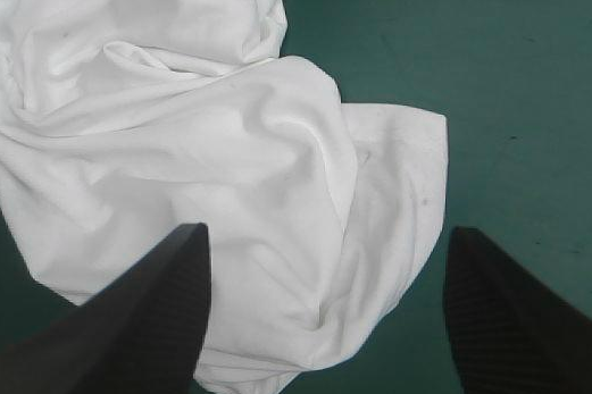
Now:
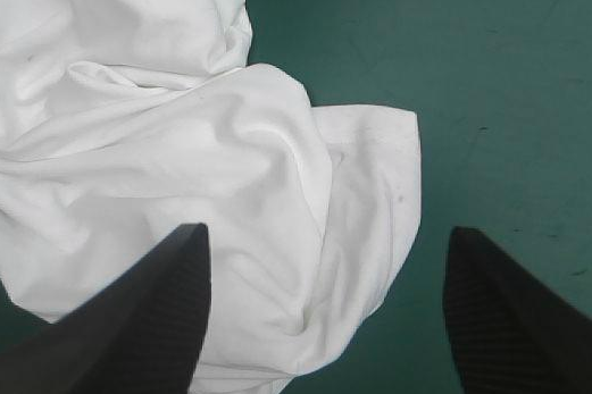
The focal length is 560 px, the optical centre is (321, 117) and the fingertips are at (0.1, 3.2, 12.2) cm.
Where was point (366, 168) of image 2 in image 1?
[392, 169]
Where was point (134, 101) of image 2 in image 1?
[166, 85]
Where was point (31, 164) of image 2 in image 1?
[59, 140]
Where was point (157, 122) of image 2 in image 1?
[186, 107]
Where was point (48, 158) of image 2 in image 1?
[76, 135]
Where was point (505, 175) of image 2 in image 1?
[531, 186]
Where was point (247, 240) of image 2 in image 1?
[269, 231]
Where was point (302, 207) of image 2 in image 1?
[326, 202]
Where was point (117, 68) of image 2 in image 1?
[152, 51]
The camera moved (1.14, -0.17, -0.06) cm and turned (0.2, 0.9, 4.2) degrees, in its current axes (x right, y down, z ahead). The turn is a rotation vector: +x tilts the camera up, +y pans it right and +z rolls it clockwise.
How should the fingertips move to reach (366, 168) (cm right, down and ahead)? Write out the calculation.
Same point in image 1: (392, 169)
Lens distortion: small
Corrected for the turn = (392, 169) rotated by (-0.2, -0.9, -4.2) degrees = (387, 166)
Parallax in x = 387 − 366 = 21 px
Pixels from centre = 387 − 321 = 66 px
Depth = (focal length × move right − pixels from centre × move ahead) ÷ parallax = (560 × 1.14 − 66 × (-0.06)) ÷ 21 = (638.4 − (-3.96)) ÷ 21 = 642.36 ÷ 21 = 30.6 cm
Right of the camera = (x − centre x) × depth ÷ focal length = (366 − 321) × 30.6 ÷ 560 = 2.5 cm
Down from the camera = (y − centre y) × depth ÷ focal length = (168 − 117) × 30.6 ÷ 560 = 2.8 cm
From the fingertips = (right, down, depth) − fingertips = (2.5, 2.8, 30.6) − (0.1, 3.2, 12.2) = (2.4, -0.4, 18.4) cm
Between the fingers? no
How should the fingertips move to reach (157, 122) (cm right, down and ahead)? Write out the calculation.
Same point in image 1: (186, 107)
Lens distortion: small
Corrected for the turn = (186, 107) rotated by (-0.2, -0.9, -4.2) degrees = (176, 119)
Parallax in x = 176 − 157 = 19 px
Pixels from centre = 176 − 321 = -145 px
Depth = (focal length × move right − pixels from centre × move ahead) ÷ parallax = (560 × 1.14 − (-145) × (-0.06)) ÷ 19 = (638.4 − 8.7) ÷ 19 = 629.7 ÷ 19 = 33.1 cm
Right of the camera = (x − centre x) × depth ÷ focal length = (157 − 321) × 33.1 ÷ 560 = -9.7 cm
Down from the camera = (y − centre y) × depth ÷ focal length = (122 − 117) × 33.1 ÷ 560 = 0.3 cm
From the fingertips = (right, down, depth) − fingertips = (-9.7, 0.3, 33.1) − (0.1, 3.2, 12.2) = (-9.8, -2.9, 20.9) cm
Between the fingers? no
